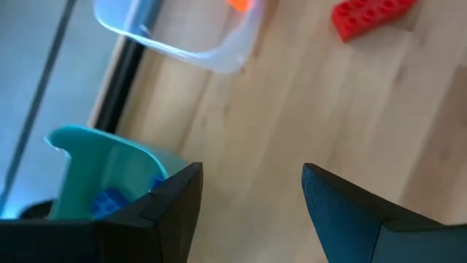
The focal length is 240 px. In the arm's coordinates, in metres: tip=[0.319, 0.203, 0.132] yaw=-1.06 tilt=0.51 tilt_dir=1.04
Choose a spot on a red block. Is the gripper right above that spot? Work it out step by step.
Red block: at (359, 14)
Spot straight below the gripper: (282, 162)
Gap right in the picture ~ 0.075 m
Gap up in the picture ~ 0.139 m
Picture right, in the arm's axes = (cos(yaw), sin(yaw)) = (cos(-1.06), sin(-1.06)) = (0.489, -0.872)
Picture up, in the arm's axes = (-sin(yaw), cos(yaw)) = (0.872, 0.489)
Move = gap right * picture right + gap up * picture up = 0.075 * (0.489, -0.872) + 0.139 * (0.872, 0.489) = (0.158, 0.003) m
Target = tip + move = (0.319, 0.203) + (0.158, 0.003) = (0.477, 0.206) m
Length of the move = sqrt(0.158**2 + 0.003**2) = 0.158 m
Lined up (within 0.02 m)? 0.158 >= 0.02, so no
